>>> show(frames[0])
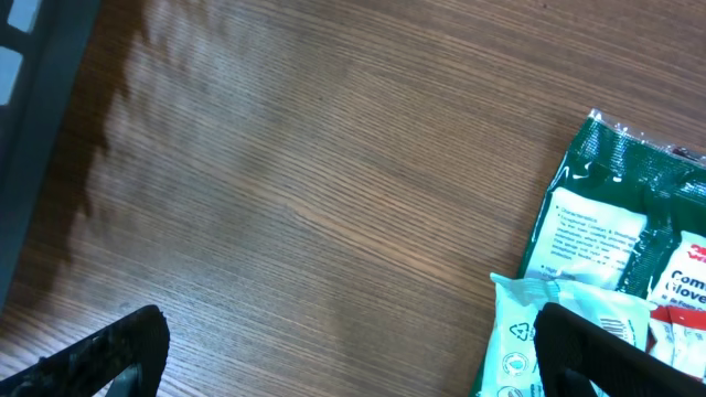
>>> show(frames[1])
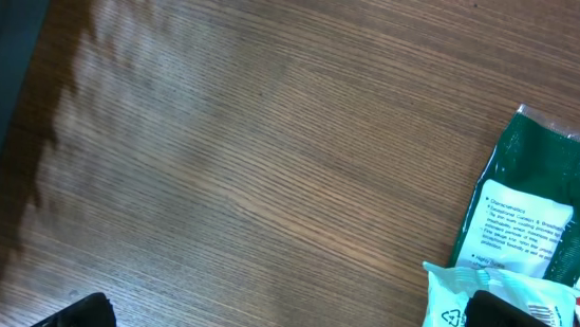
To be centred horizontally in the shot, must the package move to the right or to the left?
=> left
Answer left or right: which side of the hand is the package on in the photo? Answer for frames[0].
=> right
